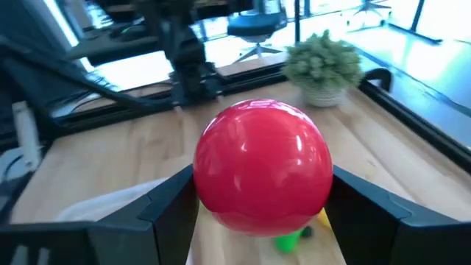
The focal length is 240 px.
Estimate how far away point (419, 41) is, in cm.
283.7
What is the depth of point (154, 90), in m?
0.700
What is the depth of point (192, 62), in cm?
54.7
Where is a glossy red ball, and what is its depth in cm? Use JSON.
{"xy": [262, 163], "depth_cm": 7.5}
